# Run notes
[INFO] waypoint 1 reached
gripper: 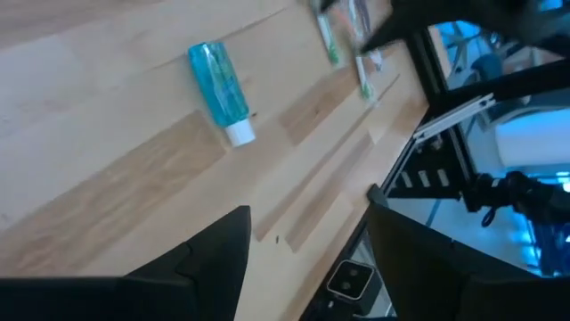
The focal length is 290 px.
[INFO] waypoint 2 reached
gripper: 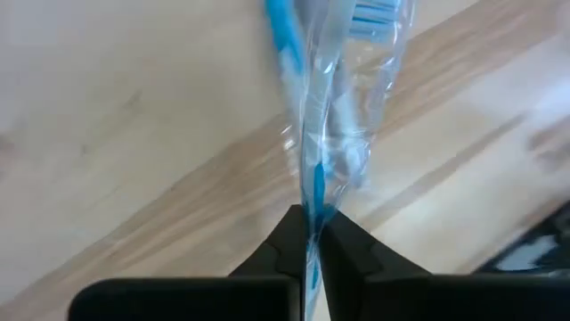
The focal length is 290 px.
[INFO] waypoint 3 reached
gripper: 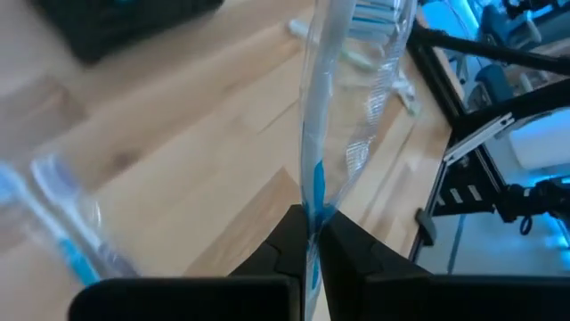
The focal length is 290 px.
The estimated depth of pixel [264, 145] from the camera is 300 millimeters.
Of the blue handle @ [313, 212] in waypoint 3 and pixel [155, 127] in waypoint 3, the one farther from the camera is pixel [155, 127] in waypoint 3.
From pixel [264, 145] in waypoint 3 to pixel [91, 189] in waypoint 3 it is 156 millimeters.
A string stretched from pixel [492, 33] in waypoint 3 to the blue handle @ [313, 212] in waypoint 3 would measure 3575 millimeters.
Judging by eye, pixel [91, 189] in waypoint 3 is 198 millimeters from the camera.
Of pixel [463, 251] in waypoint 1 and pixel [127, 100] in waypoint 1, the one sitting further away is pixel [127, 100] in waypoint 1.
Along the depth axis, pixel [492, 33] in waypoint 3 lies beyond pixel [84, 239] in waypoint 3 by 2591 millimeters.
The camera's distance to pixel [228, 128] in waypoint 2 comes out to 129 millimeters.
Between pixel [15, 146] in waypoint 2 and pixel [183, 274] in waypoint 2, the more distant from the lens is pixel [183, 274] in waypoint 2.
